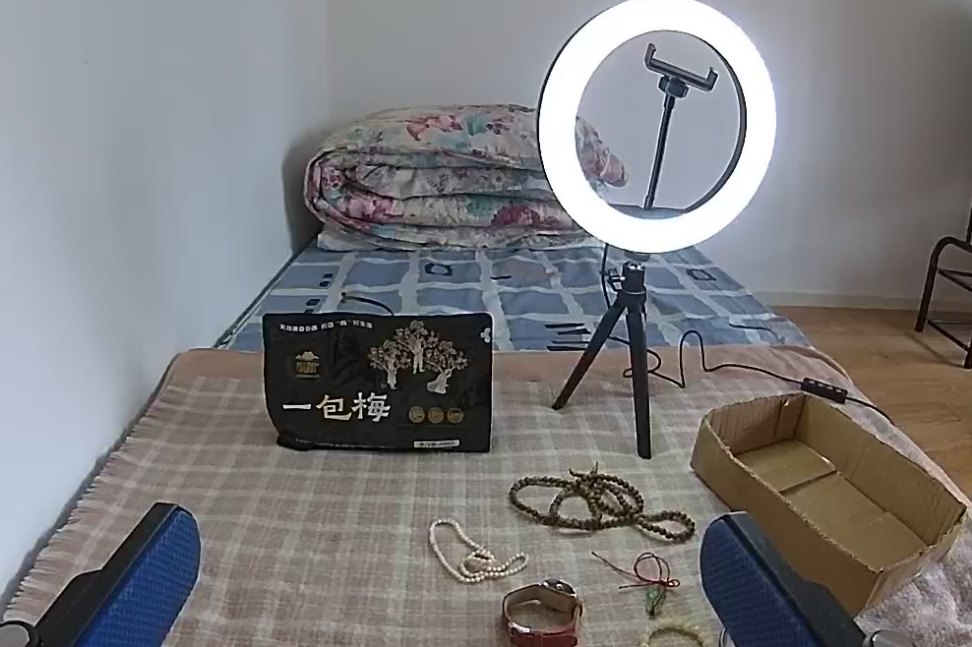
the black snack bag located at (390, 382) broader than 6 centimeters yep
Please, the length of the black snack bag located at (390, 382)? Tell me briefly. Around 23.2 centimeters long.
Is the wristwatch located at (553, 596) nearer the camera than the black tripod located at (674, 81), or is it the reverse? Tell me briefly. The wristwatch is the nearer one.
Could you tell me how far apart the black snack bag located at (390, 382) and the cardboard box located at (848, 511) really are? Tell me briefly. About 48.9 centimeters, straight-line.
